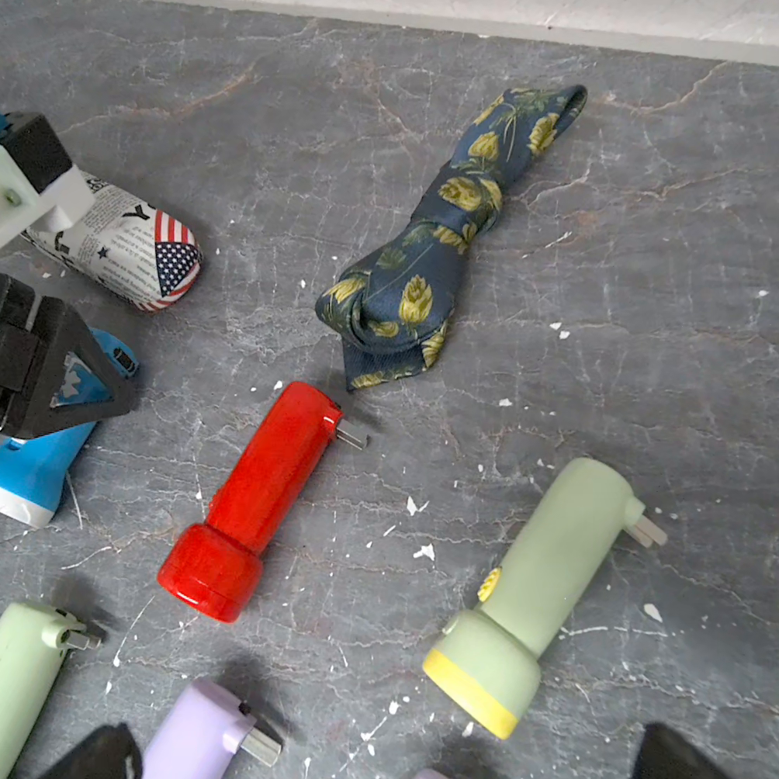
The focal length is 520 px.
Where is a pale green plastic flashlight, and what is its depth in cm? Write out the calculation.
Pixel: (483, 659)
Endpoints: (456, 702), (629, 485)
Size in the image = √((629 − 456)² + (702 − 485)²) = 278 px
True size ≈ 11.7 cm
Depth = focal length × true size / size in the image = 520 × 11.7 / 278 = 21.9 cm
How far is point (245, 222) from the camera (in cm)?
36.5
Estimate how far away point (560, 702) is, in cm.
24.1
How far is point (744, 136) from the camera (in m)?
0.318
